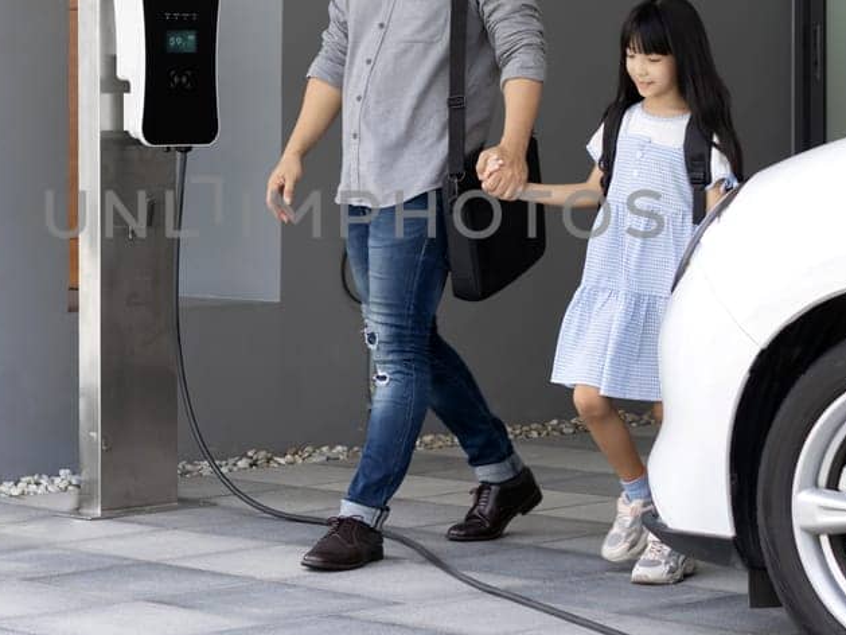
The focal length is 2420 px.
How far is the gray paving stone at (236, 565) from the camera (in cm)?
616.0
